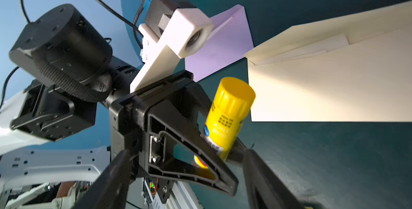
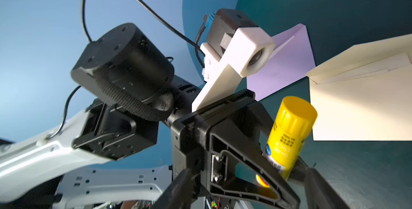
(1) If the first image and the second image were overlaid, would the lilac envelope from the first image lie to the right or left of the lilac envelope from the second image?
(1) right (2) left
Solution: (2) left
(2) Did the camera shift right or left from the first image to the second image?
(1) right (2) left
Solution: (2) left
